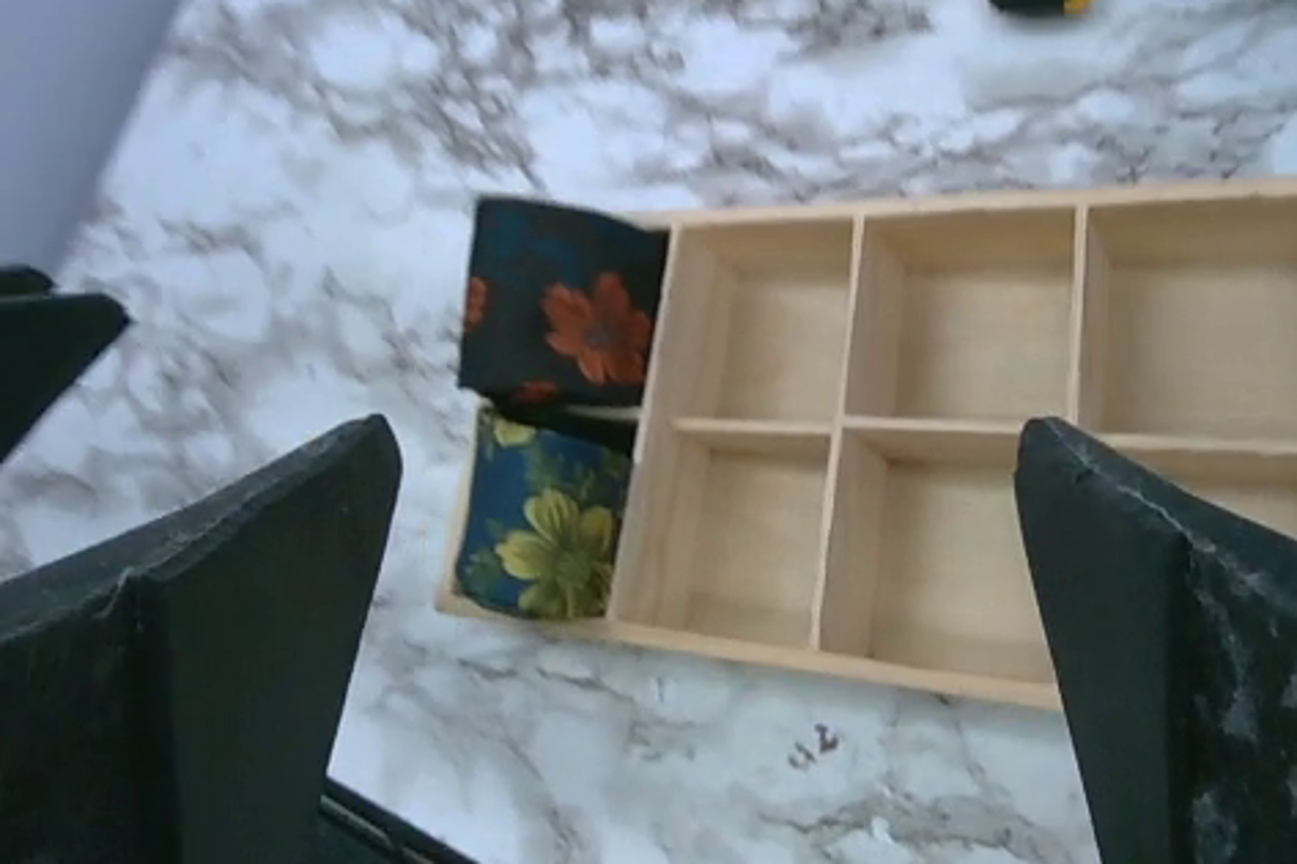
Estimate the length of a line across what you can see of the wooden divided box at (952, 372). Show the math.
Real span: about 15.7 cm
Edge pixels: (945, 197), (966, 693)
Span in the image = sqrt((966 - 945)^2 + (693 - 197)^2) = 496 px
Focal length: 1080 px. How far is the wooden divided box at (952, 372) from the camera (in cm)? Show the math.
Distance = focal length * real span / span in the image = 1080 * 15.7 / 496 = 34.2 cm
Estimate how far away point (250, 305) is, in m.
0.59
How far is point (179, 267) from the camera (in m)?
0.64
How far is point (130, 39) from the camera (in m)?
0.75
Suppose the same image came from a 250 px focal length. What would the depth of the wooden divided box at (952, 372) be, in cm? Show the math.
Distance = focal length * real span / span in the image = 250 * 15.7 / 496 = 7.9 cm
